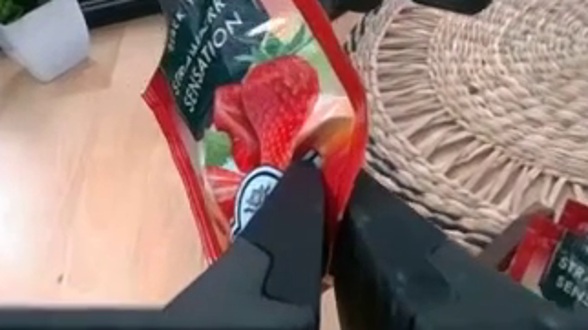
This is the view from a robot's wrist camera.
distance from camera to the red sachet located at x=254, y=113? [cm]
11.5 centimeters
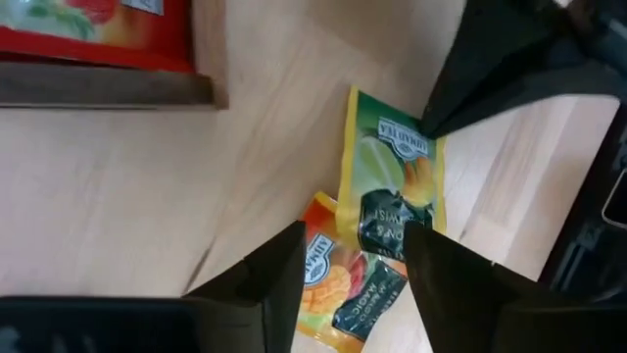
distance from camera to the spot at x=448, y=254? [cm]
7.7 centimeters
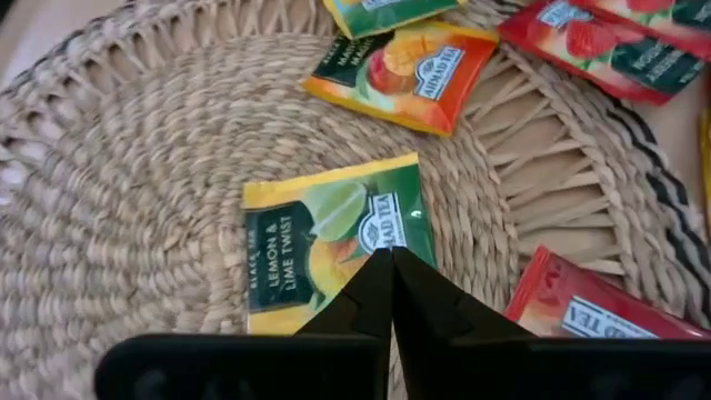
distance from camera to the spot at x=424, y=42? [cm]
17.4 centimeters
